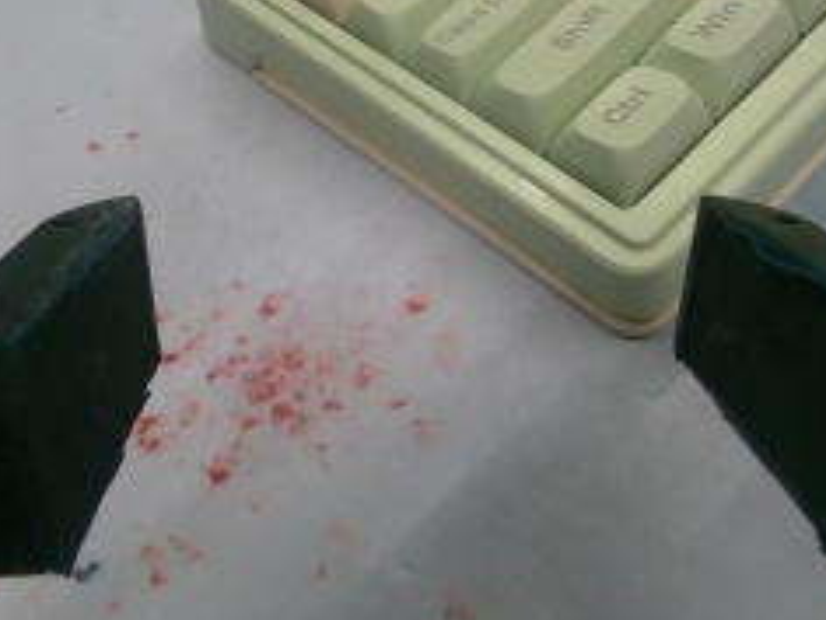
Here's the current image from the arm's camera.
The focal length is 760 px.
Query: Do you know how wide the Ctrl key at (628, 138) is? No need to be exact.
Result: 2 cm
Query: Can you tell how far the Ctrl key at (628, 138) is from the camera? No need to be exact.
Result: 12 cm
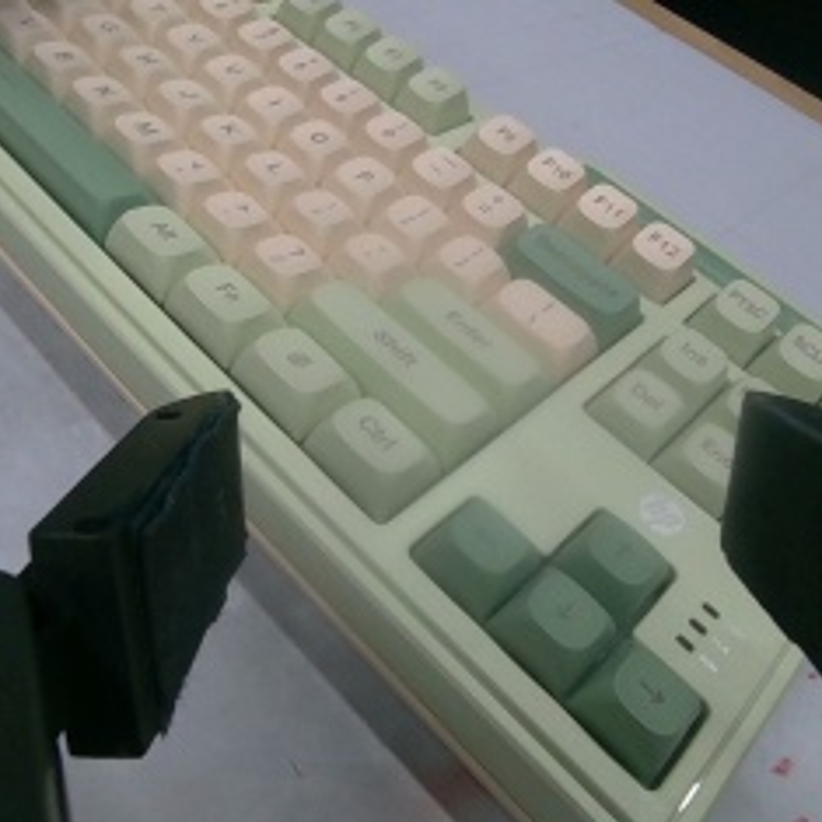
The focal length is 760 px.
Query: Can you tell how far the green spacebar is from the camera? No need to be exact.
Result: 18 cm
